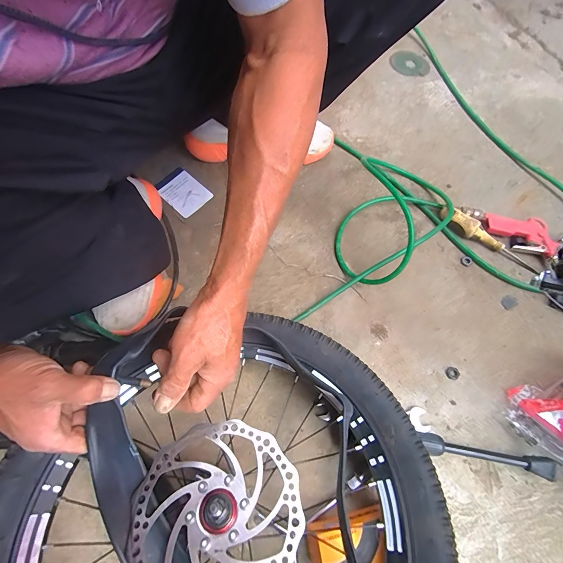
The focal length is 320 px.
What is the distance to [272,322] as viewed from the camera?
42.6 cm

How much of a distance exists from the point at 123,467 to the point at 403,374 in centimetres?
37.2

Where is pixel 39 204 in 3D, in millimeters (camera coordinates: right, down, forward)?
(-161, -51, 210)

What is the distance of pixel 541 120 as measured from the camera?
28.66 inches

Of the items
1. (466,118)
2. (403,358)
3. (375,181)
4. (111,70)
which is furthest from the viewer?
(466,118)

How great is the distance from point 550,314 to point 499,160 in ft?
1.081

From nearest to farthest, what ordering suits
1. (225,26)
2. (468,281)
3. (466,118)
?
(225,26) < (468,281) < (466,118)

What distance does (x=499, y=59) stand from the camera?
84.7 centimetres

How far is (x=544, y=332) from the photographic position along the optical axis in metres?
0.509

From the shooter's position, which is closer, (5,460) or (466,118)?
(5,460)

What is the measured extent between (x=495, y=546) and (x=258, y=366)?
36.9cm

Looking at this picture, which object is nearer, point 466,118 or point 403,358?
point 403,358

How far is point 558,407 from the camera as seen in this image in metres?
0.437

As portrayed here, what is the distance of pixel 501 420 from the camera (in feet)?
1.467

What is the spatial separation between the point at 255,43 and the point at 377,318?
0.388 metres

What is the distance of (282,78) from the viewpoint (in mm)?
266

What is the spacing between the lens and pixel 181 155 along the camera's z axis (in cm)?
63.2

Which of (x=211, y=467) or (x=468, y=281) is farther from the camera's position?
(x=468, y=281)

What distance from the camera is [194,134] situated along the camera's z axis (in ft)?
1.840

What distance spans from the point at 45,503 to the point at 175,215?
0.434 meters

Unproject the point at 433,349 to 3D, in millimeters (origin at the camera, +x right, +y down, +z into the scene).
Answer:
(234, 104, 486)

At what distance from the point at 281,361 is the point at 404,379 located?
0.193m

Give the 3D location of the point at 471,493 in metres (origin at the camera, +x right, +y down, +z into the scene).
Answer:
(0.250, 0.279, 0.416)
